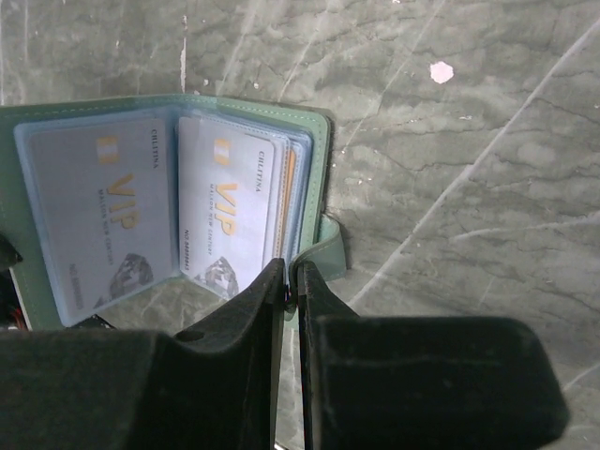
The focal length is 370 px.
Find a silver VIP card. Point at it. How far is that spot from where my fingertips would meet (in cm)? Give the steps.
Where the fingertips would meet: at (299, 264), depth ~ 14.9 cm
Silver VIP card: at (103, 219), depth ~ 16.3 cm
Ahead = object depth - fingertip depth = 16.3 - 14.9 = 1.4 cm
Right of the fingertips ~ -8.8 cm
Down from the fingertips ~ -1.8 cm
Straight-line distance = sqrt(ahead**2 + right**2 + down**2) = sqrt(1.4**2 + (-8.8)**2 + (-1.8)**2) = 9.1 cm
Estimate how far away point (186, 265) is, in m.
0.20
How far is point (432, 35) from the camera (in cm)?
11.9
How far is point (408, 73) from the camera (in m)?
0.13
